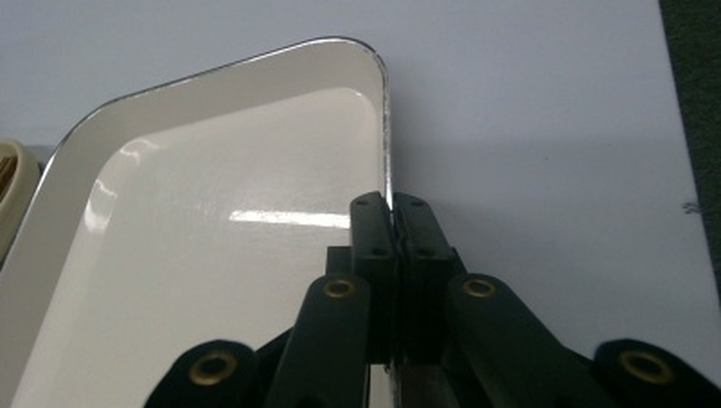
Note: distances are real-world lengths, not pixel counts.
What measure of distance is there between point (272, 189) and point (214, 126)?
5.6cm

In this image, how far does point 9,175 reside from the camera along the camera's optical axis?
0.631ft

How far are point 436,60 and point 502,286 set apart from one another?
0.328 feet

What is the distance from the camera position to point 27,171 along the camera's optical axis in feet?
0.581

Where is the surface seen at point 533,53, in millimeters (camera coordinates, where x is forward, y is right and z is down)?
(131, 58, -51)

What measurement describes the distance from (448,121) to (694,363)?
0.286 ft

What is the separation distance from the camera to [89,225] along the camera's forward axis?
17.1cm

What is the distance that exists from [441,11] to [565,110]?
6.7 cm

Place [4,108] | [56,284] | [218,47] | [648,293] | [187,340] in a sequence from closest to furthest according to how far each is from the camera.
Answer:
[648,293] < [187,340] < [56,284] < [218,47] < [4,108]

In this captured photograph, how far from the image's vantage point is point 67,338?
144 millimetres

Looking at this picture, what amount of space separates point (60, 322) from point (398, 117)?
15.5cm

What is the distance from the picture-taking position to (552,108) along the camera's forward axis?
0.394 ft

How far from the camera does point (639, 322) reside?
8.9 cm

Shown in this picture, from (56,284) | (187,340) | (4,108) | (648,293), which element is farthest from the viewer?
(4,108)

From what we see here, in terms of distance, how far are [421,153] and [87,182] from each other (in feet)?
0.503

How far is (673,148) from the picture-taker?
0.340 ft

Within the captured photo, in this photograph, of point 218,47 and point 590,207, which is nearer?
point 590,207

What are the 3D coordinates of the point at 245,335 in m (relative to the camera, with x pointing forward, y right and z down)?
(0.105, -0.031, 0.036)

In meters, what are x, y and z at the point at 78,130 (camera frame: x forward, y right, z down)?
(0.172, -0.127, -0.033)

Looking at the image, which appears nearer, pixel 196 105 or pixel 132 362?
pixel 132 362

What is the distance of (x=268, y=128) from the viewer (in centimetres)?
15.9

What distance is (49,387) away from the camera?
134 mm
